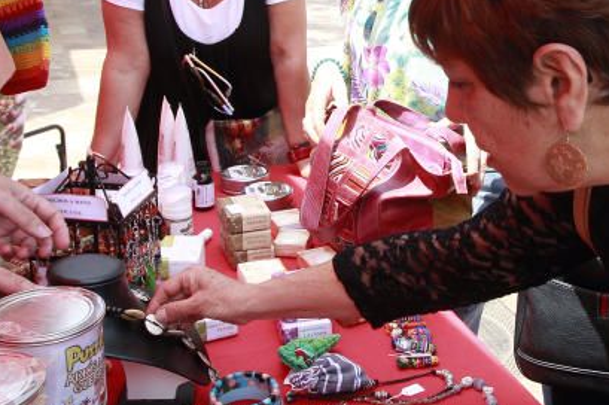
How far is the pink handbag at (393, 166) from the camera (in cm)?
186.9
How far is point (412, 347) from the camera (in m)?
1.712
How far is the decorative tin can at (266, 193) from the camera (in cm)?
237.3
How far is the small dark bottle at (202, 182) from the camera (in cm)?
243.2
